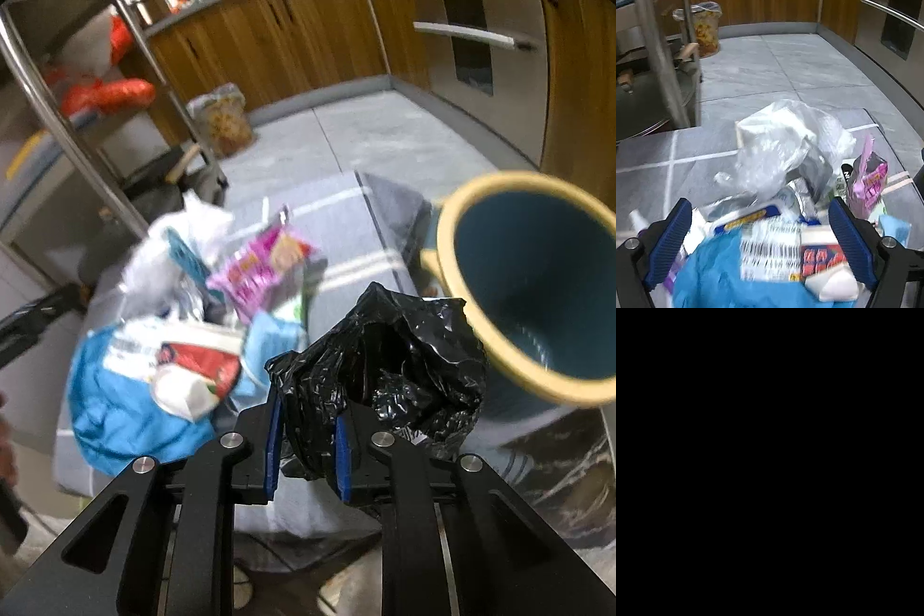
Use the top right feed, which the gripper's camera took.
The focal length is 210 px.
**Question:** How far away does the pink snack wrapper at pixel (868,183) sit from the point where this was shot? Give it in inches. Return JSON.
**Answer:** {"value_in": 9.0}

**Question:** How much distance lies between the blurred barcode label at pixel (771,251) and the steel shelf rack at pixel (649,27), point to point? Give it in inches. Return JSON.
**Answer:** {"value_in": 13.3}

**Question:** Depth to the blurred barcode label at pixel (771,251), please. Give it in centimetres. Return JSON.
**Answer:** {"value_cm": 18.8}

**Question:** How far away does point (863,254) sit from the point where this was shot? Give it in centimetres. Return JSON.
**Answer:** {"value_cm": 6.9}

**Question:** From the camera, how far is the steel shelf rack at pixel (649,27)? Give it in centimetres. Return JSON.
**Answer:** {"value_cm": 23.0}

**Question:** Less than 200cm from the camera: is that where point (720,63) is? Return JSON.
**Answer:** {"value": true}

